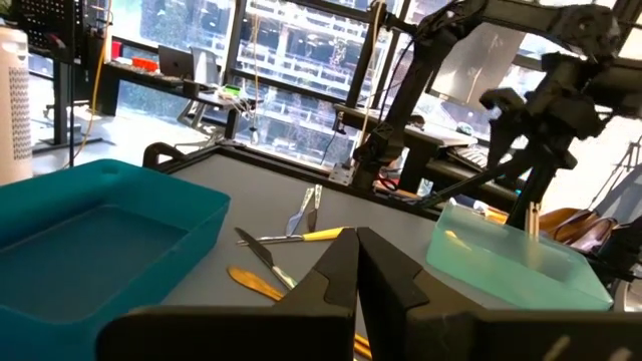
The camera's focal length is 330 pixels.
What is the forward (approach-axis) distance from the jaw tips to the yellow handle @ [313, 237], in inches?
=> 14.4
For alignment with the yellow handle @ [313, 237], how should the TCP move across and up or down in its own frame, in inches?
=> 1.1 left, then 8.0 down
